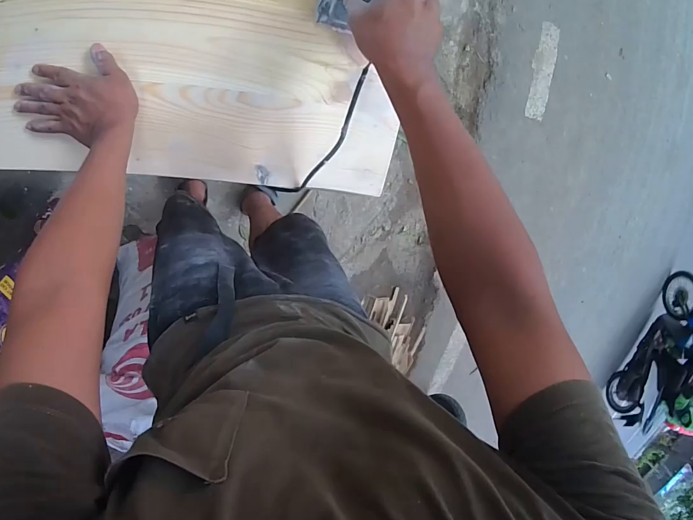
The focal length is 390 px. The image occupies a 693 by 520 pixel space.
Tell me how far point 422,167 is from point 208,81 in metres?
0.310

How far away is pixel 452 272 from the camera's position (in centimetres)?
33.8

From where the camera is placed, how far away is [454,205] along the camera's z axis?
12.98 inches

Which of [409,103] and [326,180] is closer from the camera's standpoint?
[409,103]

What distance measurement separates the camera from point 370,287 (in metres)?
1.653

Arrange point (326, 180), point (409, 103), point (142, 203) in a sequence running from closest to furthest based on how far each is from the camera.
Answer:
point (409, 103), point (326, 180), point (142, 203)

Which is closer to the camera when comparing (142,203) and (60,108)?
(60,108)

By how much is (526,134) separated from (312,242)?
1246 millimetres

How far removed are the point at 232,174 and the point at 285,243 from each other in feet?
0.903

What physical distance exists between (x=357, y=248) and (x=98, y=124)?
1.214 metres

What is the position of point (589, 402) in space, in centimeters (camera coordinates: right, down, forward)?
(17.1, 9.8, 22.2)

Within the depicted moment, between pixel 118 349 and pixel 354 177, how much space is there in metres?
0.754

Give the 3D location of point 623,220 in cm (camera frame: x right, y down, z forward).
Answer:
(184.9, -25.7, 212.1)

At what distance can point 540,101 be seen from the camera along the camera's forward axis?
1.474 metres

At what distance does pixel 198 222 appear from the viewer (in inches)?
27.92

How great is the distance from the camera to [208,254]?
2.022ft

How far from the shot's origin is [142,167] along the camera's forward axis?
1.563 feet

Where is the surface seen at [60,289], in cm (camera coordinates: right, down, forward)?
(-22.0, 2.3, 24.4)

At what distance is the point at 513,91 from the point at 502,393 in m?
1.528

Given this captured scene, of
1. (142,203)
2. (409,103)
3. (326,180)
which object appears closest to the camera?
(409,103)

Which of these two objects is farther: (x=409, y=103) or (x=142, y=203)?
(x=142, y=203)

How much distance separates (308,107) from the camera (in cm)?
52.2

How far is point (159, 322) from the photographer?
497 millimetres
